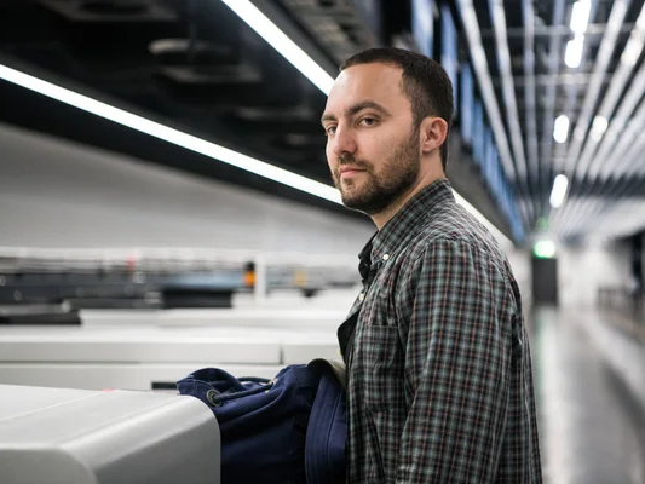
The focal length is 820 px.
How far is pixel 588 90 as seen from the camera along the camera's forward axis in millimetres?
10904

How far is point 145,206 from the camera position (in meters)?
12.4

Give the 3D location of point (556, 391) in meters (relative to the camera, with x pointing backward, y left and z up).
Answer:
(-10.24, -2.93, -1.87)

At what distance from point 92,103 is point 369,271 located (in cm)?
358

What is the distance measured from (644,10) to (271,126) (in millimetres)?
4416

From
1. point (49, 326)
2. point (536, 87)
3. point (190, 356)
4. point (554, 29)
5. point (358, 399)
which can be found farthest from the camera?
point (536, 87)

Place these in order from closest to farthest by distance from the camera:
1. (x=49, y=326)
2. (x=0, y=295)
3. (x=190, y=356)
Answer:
(x=190, y=356) < (x=49, y=326) < (x=0, y=295)

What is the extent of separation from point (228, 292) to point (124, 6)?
7.00 feet

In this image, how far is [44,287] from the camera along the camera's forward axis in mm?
7940

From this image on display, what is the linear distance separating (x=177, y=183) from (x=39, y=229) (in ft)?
13.2

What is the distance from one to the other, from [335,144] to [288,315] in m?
2.67

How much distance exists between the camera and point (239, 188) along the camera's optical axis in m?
15.9

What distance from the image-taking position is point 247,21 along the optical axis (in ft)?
10.4

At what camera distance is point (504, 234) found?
2392 cm

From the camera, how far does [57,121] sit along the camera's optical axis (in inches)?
400

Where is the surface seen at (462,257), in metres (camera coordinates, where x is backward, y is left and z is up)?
(-1.29, -0.22, -0.02)

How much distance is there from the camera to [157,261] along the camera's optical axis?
11.8 m

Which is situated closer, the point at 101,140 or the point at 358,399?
the point at 358,399

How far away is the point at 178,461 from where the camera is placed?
99cm

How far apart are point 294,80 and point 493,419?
6.93 m

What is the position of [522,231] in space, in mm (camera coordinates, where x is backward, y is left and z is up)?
(-35356, -8636, 445)

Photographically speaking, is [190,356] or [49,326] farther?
[49,326]
